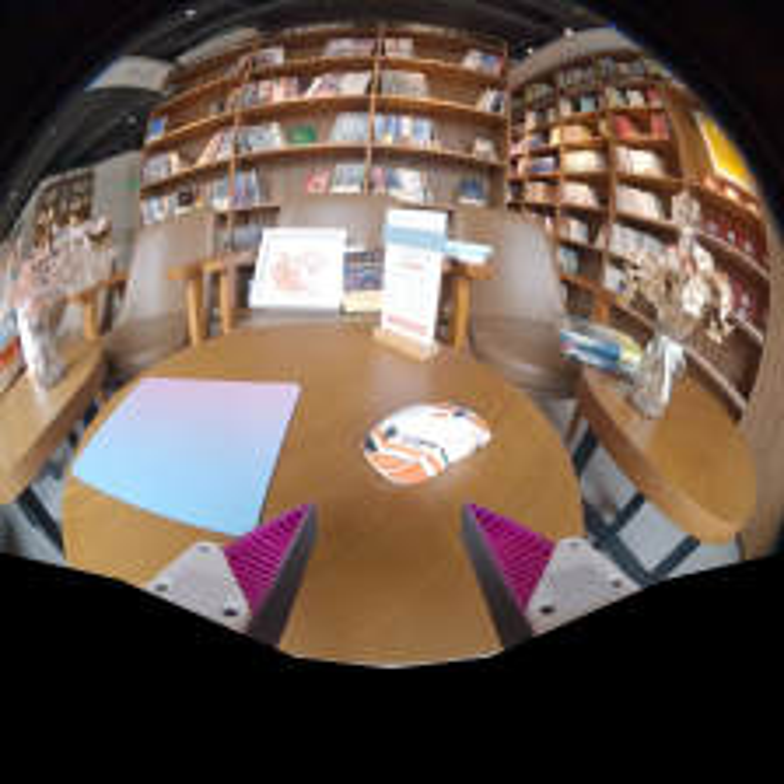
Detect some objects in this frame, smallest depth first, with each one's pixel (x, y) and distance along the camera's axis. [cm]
- pink and blue mouse pad: [201, 453]; 25.0 cm
- book: [579, 330]; 52.2 cm
- brown leather chair: [152, 327]; 77.2 cm
- white framed picture: [299, 267]; 89.2 cm
- book: [362, 267]; 90.7 cm
- brown leather chair: [362, 215]; 93.5 cm
- brown leather chair: [512, 313]; 102.2 cm
- book: [484, 145]; 138.8 cm
- book: [316, 180]; 162.2 cm
- book: [470, 190]; 162.5 cm

